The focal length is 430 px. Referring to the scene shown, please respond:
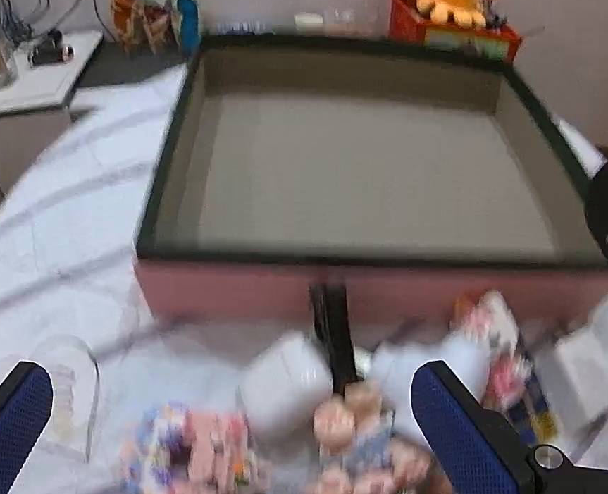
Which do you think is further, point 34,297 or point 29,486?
point 34,297

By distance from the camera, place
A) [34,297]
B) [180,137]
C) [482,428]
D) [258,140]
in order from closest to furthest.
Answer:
1. [482,428]
2. [34,297]
3. [180,137]
4. [258,140]

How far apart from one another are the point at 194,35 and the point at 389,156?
34.58 inches

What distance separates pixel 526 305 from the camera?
0.230 meters

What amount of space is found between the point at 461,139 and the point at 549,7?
4.002 ft

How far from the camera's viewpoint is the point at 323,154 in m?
0.318

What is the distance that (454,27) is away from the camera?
0.939 m

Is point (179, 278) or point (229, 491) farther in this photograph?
point (179, 278)

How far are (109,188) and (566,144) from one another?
335 millimetres

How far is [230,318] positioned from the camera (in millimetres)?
227

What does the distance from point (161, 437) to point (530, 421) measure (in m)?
0.180

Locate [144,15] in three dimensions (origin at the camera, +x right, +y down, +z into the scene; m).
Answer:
(-0.386, -0.595, 0.938)

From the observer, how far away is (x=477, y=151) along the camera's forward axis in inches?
13.50

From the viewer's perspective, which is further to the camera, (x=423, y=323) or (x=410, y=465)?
(x=423, y=323)

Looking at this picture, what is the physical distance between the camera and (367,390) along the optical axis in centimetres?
17.2

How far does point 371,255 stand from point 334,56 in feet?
0.743

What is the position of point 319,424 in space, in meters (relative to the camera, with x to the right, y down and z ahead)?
(0.008, 0.068, 0.157)

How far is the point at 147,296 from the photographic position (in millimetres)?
212

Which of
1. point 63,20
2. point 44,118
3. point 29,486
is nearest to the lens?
point 29,486

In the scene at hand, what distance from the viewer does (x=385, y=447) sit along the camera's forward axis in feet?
0.534

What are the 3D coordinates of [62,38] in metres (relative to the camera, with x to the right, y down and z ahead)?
(-0.673, -0.610, 1.004)

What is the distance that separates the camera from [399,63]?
0.356 m

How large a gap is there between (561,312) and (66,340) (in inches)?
11.62
